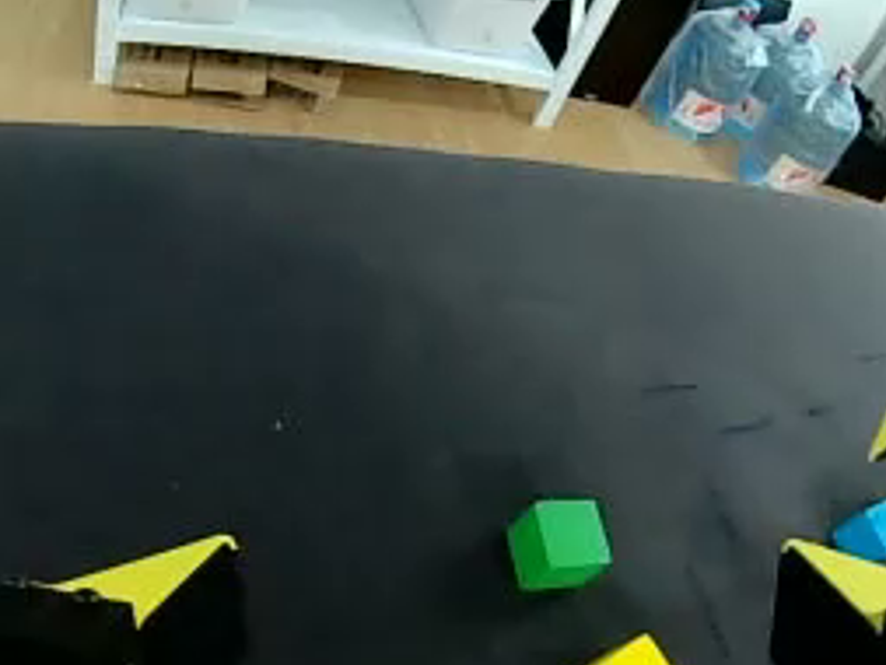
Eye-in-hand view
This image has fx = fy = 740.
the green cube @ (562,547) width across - 4.1 centimetres
